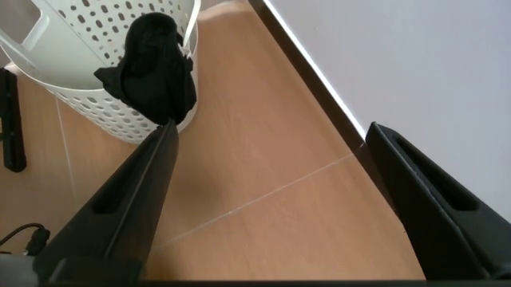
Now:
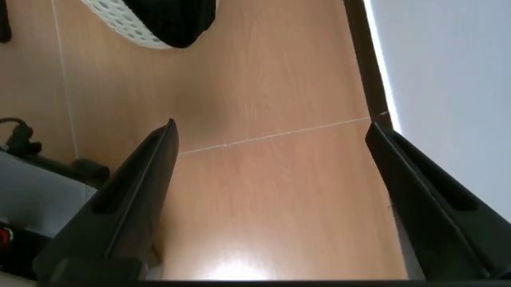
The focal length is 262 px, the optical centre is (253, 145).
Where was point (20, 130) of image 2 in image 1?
[39, 234]
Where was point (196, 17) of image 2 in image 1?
[182, 100]
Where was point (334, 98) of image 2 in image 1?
[316, 146]
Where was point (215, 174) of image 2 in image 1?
[226, 243]
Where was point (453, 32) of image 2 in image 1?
[382, 64]
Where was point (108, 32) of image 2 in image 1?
[110, 141]
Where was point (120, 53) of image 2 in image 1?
[122, 156]
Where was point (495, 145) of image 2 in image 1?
[454, 134]
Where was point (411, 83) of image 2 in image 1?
[371, 112]
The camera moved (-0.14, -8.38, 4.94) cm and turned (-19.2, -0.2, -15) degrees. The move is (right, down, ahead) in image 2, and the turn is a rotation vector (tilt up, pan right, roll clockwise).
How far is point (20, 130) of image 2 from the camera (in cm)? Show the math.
In image 1: (39, 234)
Lens distortion: small
Corrected for the turn = (39, 234) rotated by (19.2, 0.2, 15) degrees = (41, 88)
Disparity in y = 88 - 130 = -42 px
Pixels from centre = 88 - 145 = -57 px
Depth = (focal length * move down - pixels from centre * move ahead) / disparity = (262 * (-8.38) - (-57) * 4.94) / (-42) = (-2195.56 - (-281.58)) / (-42) = -1913.98 / (-42) = 45.6 cm
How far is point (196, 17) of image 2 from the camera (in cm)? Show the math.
In image 1: (182, 100)
Lens distortion: small
Corrected for the turn = (182, 100) rotated by (19.2, 0.2, 15) degrees = (202, -19)
Disparity in y = -19 - 17 = -36 px
Pixels from centre = -19 - 145 = -164 px
Depth = (focal length * move down - pixels from centre * move ahead) / disparity = (262 * (-8.38) - (-164) * 4.94) / (-36) = (-2195.56 - (-810.16)) / (-36) = -1385.4 / (-36) = 38.5 cm
